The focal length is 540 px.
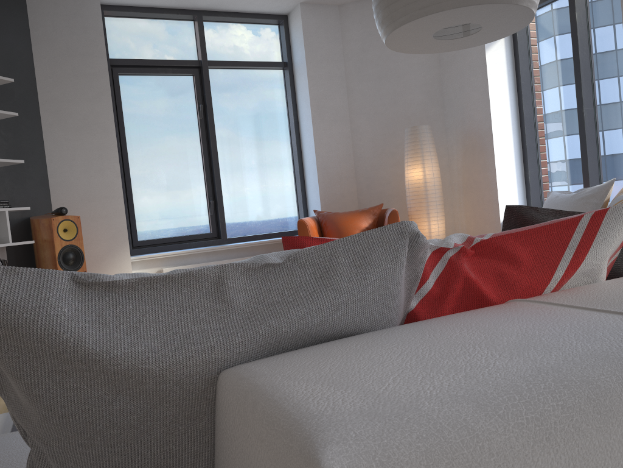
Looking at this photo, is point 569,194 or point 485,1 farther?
point 569,194

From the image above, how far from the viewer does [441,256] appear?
78cm

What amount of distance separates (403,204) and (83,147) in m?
3.14

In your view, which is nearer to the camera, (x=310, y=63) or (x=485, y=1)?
(x=485, y=1)

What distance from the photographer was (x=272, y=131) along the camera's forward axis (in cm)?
595

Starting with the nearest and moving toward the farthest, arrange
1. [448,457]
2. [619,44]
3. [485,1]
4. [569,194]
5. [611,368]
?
[448,457]
[611,368]
[485,1]
[569,194]
[619,44]

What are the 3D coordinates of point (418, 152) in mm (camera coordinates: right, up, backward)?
(1012, 771, -5085)

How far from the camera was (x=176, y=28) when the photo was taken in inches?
217

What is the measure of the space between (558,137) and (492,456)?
5.02 metres

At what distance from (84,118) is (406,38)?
3605mm

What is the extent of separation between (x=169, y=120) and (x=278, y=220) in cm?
155

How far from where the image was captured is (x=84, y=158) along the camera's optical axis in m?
4.73

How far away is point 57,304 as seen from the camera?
510mm

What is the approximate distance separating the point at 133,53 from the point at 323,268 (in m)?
5.37

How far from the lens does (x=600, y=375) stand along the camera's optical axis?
16.5 inches

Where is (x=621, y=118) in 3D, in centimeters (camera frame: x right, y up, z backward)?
(245, 91, -426)

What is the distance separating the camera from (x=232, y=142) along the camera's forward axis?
576 centimetres

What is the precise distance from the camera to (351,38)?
18.8 ft

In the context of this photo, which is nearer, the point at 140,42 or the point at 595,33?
the point at 595,33

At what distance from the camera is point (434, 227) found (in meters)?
5.10

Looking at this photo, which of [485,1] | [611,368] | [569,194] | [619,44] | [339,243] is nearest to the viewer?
[611,368]

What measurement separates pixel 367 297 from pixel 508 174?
4726mm

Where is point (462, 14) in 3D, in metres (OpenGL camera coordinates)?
(0.51, 0.74, -1.81)
